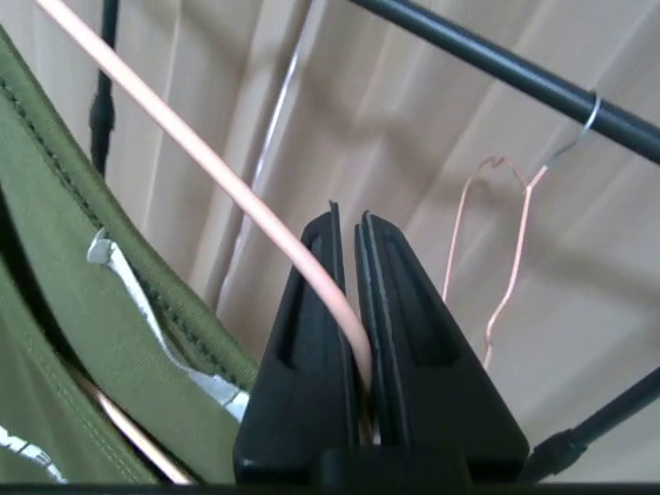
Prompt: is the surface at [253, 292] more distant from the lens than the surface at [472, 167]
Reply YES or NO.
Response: YES.

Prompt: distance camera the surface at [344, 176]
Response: About 709 millimetres.

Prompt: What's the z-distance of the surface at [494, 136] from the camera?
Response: About 580 millimetres.

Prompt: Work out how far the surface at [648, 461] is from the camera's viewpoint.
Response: About 788 millimetres.

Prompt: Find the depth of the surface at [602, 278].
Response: About 615 millimetres.

